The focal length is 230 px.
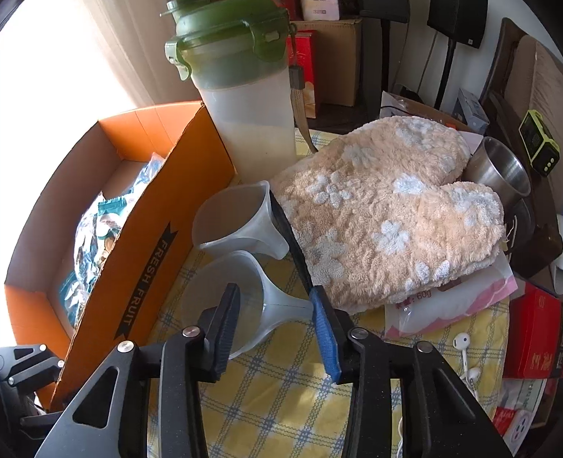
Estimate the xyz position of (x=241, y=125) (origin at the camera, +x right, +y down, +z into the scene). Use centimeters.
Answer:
(-2.8, -7.4, 14.8)

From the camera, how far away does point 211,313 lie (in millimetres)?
93

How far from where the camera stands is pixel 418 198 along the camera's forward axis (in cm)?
14.1

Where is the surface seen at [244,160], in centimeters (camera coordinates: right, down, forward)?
(-3.1, -5.8, 18.4)

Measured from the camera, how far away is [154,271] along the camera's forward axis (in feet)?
0.50

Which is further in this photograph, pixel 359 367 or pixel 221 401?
pixel 221 401

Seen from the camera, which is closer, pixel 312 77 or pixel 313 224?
pixel 313 224

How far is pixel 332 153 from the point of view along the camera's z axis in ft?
0.60

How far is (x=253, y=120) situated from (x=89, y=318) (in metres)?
0.17

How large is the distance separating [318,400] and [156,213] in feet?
0.59

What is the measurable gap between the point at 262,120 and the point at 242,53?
0.184ft

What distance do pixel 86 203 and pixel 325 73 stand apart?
2.011 ft

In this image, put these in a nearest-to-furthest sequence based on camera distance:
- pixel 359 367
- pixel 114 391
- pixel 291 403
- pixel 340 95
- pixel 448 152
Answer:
pixel 114 391
pixel 359 367
pixel 291 403
pixel 448 152
pixel 340 95

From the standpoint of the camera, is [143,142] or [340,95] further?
[340,95]

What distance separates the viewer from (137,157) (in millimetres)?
276

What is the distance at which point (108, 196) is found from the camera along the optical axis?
0.26 meters

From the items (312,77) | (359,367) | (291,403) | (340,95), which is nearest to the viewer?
(359,367)

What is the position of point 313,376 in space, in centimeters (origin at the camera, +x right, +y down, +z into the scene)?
(2.4, 10.8, 14.0)

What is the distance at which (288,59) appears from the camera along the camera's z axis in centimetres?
11.2

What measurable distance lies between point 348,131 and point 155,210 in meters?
0.51

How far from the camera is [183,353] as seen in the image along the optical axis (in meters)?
0.06

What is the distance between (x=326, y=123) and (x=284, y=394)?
1.897 ft

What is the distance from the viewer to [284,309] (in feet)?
0.36
